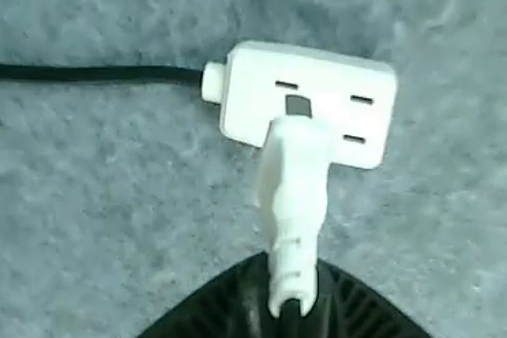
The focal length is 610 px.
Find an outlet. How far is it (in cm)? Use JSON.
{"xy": [352, 97], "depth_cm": 17.7}
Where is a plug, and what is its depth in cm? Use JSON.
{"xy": [293, 173], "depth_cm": 11.5}
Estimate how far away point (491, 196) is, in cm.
20.8
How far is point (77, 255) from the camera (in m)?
0.212
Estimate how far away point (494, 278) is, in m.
0.219
